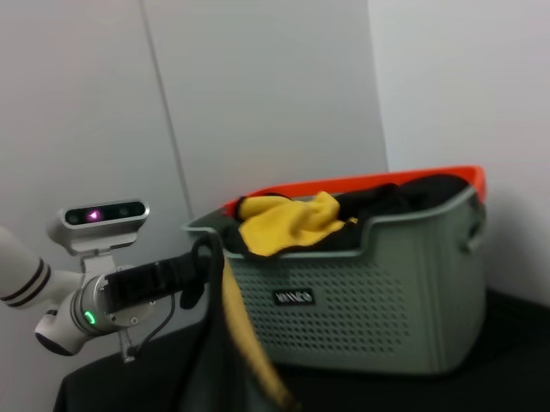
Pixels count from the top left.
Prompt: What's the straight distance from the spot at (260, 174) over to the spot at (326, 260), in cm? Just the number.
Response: 33.0

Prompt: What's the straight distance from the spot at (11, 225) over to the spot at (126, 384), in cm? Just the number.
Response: 27.6

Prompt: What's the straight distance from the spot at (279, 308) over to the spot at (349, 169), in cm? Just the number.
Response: 39.9

